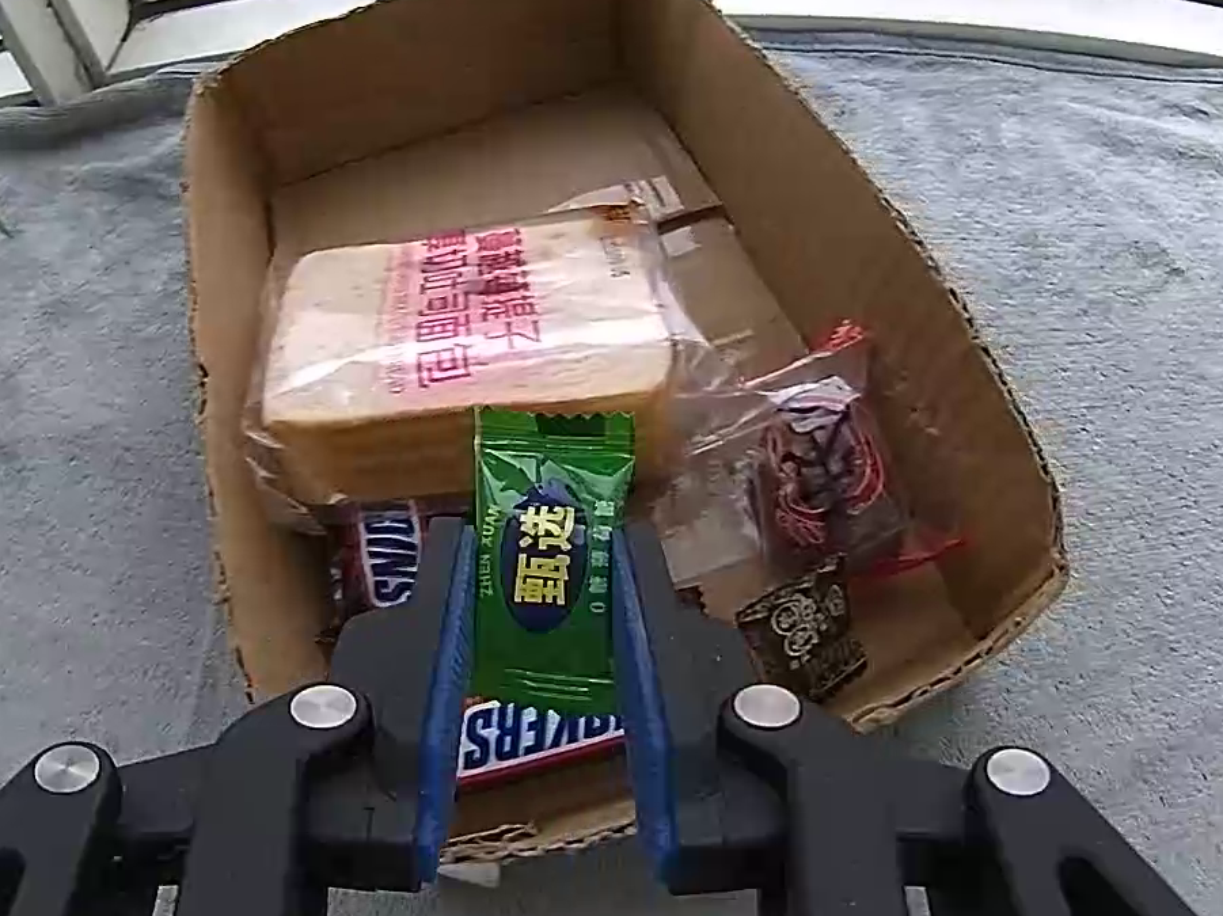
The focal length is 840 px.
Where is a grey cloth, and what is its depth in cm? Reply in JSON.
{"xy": [1155, 246], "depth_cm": 25.3}
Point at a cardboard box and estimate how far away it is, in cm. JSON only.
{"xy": [500, 92], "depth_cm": 31.3}
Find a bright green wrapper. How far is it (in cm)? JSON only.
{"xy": [553, 479], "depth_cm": 12.7}
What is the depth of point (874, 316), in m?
0.21
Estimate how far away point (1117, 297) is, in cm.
24.3
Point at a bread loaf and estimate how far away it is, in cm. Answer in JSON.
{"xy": [544, 314], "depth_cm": 19.7}
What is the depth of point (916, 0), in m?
0.33
